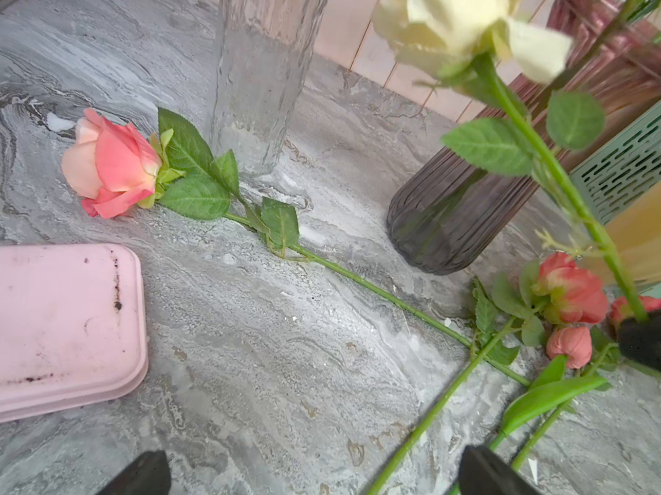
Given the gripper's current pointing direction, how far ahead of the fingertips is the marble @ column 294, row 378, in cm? 12.0 cm.
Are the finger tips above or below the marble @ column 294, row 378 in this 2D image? Below.
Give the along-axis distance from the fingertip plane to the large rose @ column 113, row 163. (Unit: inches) 6.5 in.
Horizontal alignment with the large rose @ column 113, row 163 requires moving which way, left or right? Left.
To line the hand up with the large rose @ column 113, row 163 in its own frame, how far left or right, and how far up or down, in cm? 13.5 cm to the left, 5.1 cm up.
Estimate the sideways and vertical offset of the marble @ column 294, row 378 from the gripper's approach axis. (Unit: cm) 1.4 cm to the left, 8.4 cm down.
